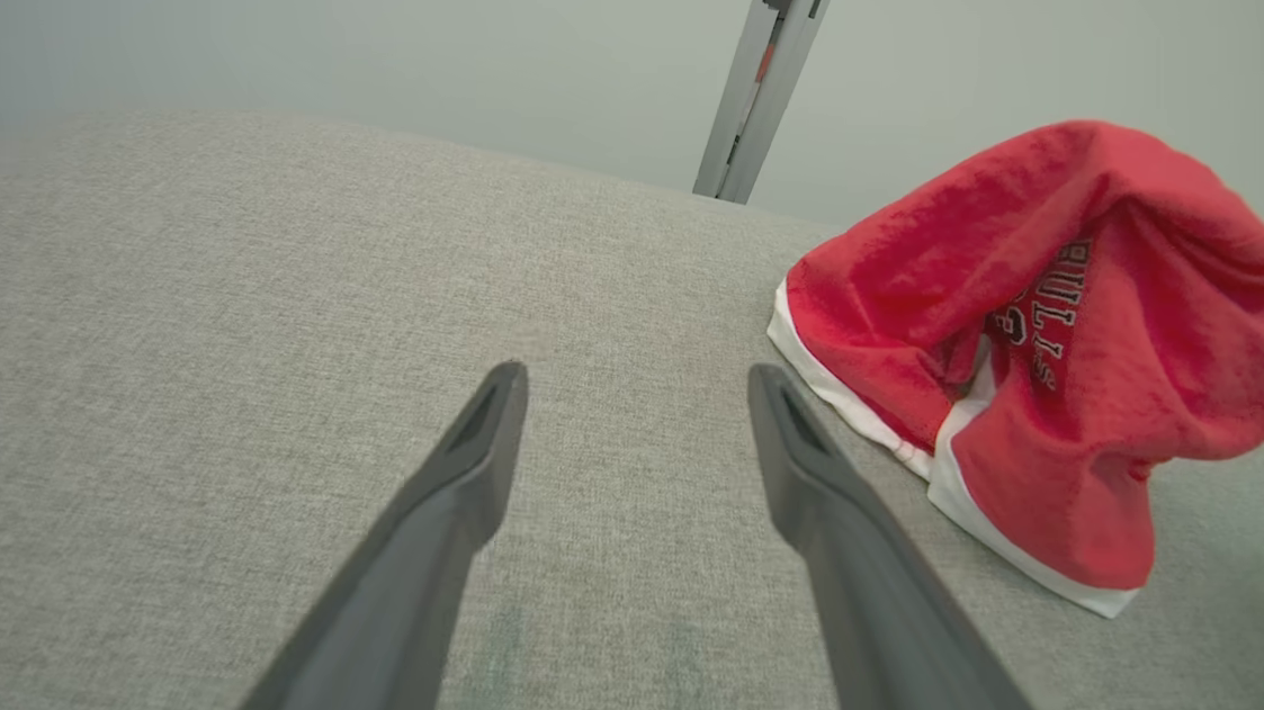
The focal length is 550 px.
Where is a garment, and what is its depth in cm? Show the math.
Position in the image: (1047, 335)
Edges: (912, 192), (1207, 461)
Span in pixels = sqrt((1207 - 912)^2 + (461 - 192)^2) = 399 px
Real span ≈ 12.7 cm
Depth = focal length * real span / span in pixels = 550 * 12.7 / 399 = 17.5 cm
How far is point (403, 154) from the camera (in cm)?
34.0
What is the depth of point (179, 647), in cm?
12.5
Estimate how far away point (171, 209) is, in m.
0.242
